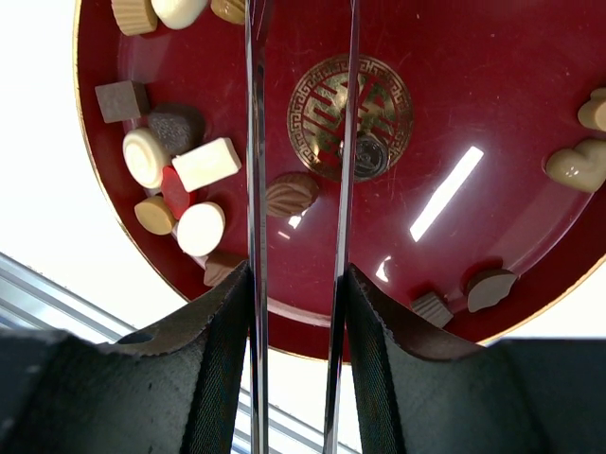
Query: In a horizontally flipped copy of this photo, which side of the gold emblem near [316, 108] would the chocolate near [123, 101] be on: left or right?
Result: right
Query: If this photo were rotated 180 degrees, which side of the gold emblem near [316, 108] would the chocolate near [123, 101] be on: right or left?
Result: right
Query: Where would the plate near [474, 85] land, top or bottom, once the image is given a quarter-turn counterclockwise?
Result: top
